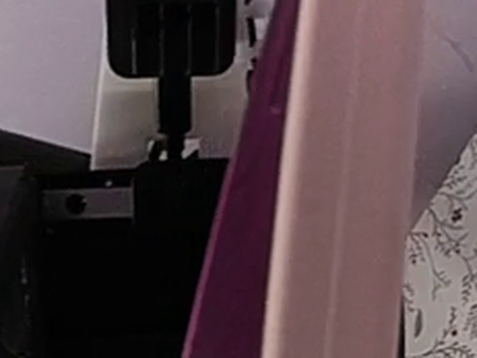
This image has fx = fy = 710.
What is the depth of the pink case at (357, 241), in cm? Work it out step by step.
Real size ≈ 1.1 cm
Opposite edges: (275, 237), (403, 244)
Apparent size = √((403 − 275)² + (244 − 237)²) = 128 px
Distance from the camera = focal length × real size ÷ apparent size = 710 × 1.1 ÷ 128 = 6.1 cm
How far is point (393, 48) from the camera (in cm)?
6.3
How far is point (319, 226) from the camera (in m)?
0.060
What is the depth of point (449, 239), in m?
0.571
